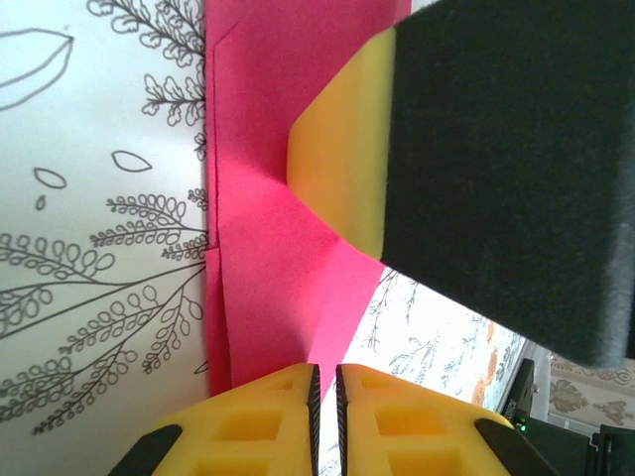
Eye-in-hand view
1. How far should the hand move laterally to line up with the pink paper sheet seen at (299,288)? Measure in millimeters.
8 mm to the left, approximately.
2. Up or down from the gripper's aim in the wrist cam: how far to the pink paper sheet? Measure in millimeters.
Around 14 mm up, I think.
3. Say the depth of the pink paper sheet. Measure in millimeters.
105 mm or so.
